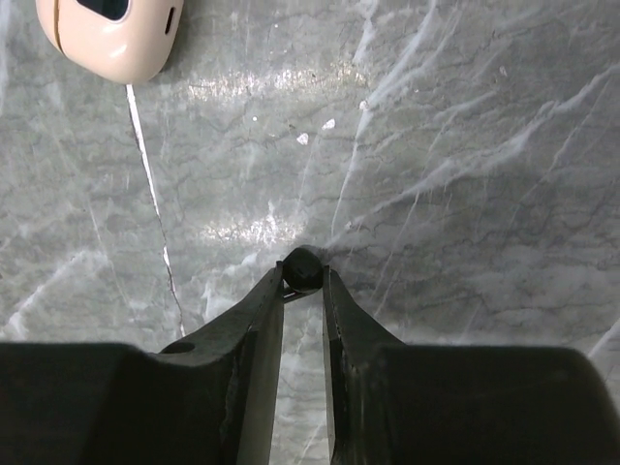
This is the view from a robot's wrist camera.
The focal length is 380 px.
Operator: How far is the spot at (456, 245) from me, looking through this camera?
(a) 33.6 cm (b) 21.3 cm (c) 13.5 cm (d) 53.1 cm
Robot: c
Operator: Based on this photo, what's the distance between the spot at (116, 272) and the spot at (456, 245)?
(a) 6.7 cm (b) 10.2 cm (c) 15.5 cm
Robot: c
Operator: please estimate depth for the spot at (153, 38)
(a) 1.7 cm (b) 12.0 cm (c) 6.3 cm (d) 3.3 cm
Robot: b
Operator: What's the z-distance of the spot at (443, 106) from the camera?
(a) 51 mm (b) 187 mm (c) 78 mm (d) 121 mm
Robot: d
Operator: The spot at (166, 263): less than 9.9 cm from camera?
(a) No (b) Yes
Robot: a
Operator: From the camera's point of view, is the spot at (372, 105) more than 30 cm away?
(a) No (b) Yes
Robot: a
